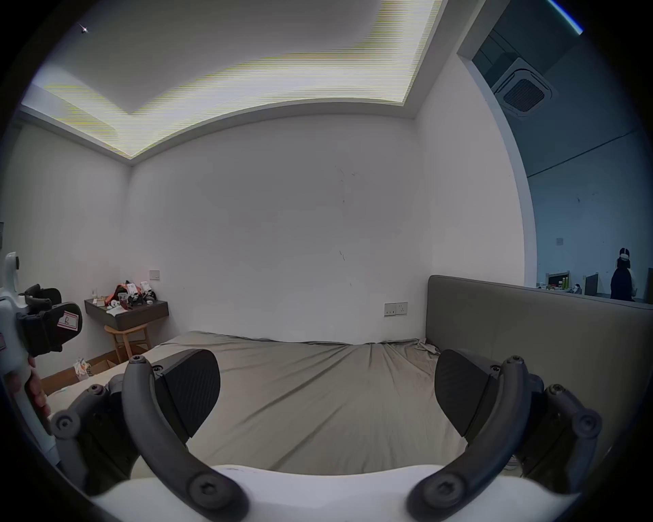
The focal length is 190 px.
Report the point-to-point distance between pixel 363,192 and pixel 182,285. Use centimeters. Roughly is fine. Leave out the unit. 170
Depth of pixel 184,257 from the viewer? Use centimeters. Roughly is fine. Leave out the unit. 139
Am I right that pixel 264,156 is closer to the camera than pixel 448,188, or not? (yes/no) no
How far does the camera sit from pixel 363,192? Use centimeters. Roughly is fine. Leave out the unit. 134
